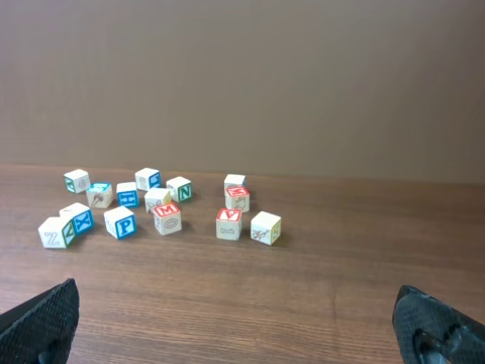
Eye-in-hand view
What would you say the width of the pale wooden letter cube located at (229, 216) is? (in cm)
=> 3.4
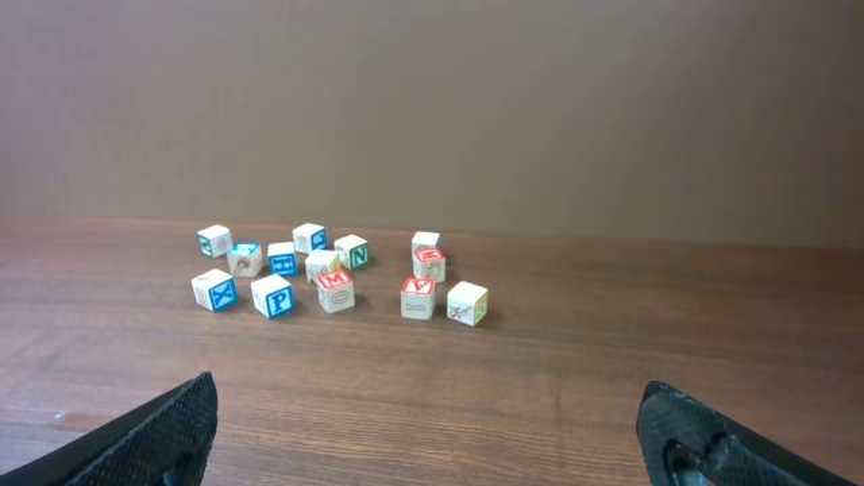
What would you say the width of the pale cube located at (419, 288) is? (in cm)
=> 3.4
